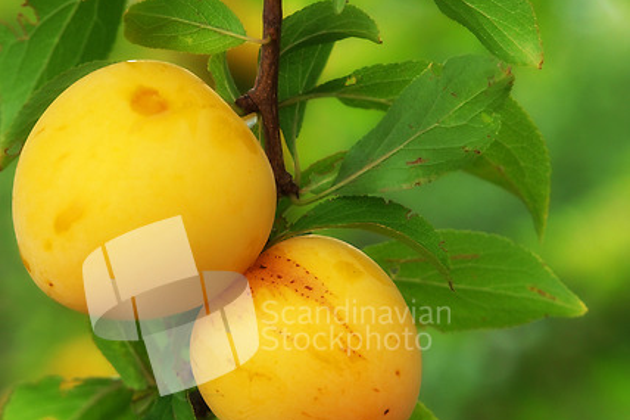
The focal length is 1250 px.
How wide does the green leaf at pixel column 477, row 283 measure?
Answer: 1.2 centimetres
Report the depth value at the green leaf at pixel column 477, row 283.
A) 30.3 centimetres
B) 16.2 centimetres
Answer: B)
